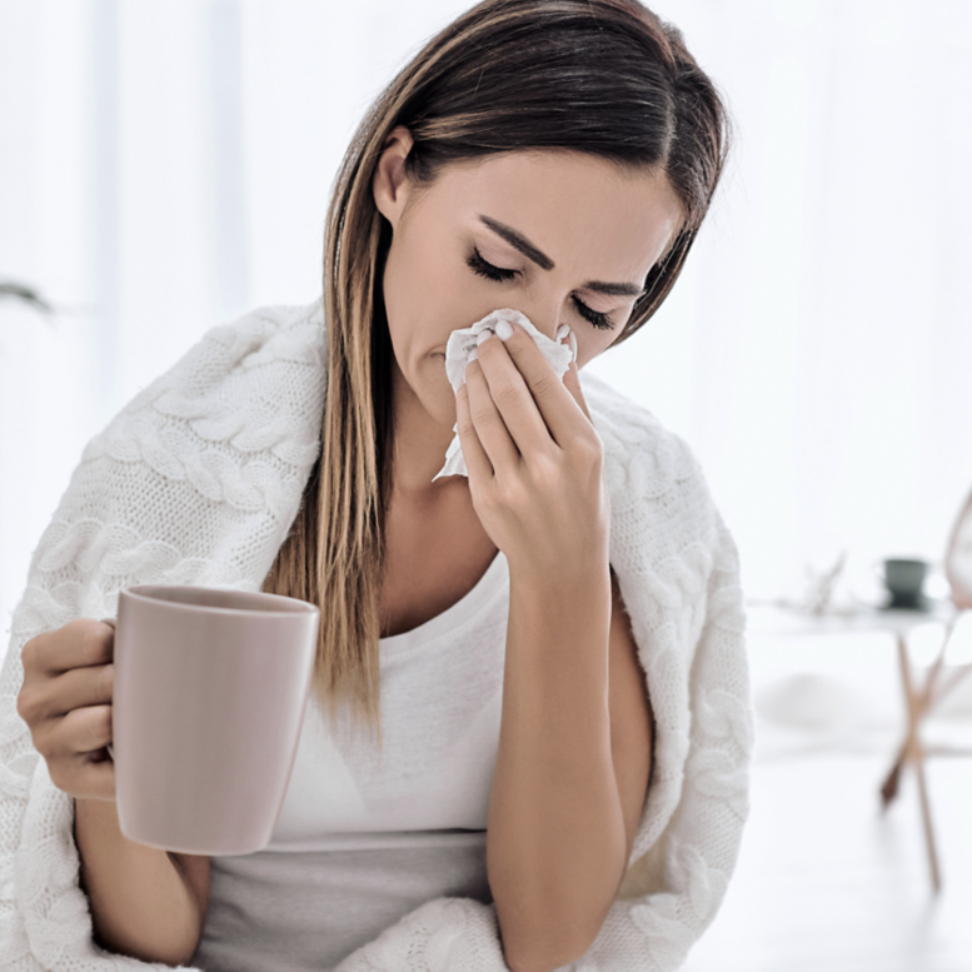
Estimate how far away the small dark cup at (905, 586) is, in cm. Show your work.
Edge pixels: (905, 558), (905, 609)
True span ≈ 10.6 cm
Span in pixels = 609 - 558 = 51 px
Focal length ≈ 1360 px
Depth = focal length × true span / span in pixels = 1360 × 10.6 / 51 = 282.7 cm
